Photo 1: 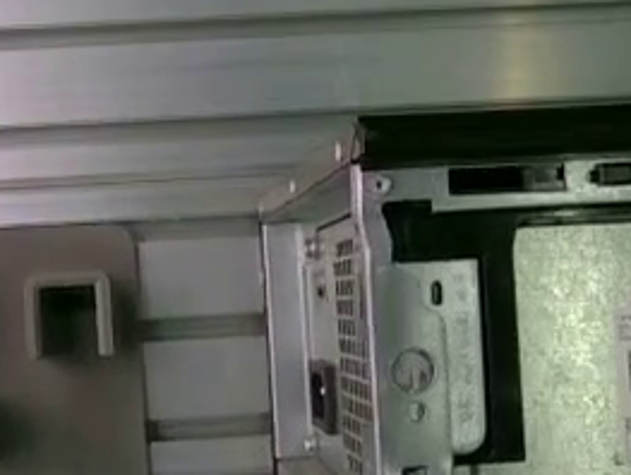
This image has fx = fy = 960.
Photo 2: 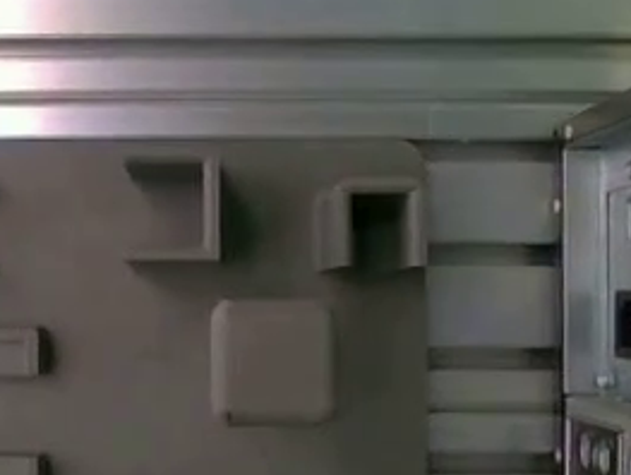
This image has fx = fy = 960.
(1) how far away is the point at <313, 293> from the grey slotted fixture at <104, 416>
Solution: 90 millimetres.
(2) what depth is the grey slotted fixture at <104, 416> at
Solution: 345 millimetres.
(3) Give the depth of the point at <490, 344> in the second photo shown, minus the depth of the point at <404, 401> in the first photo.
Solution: 162 millimetres.
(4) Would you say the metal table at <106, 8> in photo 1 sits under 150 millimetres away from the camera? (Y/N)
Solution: N.
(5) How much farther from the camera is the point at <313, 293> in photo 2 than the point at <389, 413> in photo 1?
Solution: 149 millimetres.
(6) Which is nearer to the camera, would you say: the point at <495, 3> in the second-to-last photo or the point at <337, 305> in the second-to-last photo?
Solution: The point at <337, 305> in the second-to-last photo.
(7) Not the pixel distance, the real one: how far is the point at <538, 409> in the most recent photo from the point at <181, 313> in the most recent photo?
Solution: 140 millimetres.
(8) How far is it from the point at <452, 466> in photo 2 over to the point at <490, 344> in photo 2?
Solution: 49 millimetres.
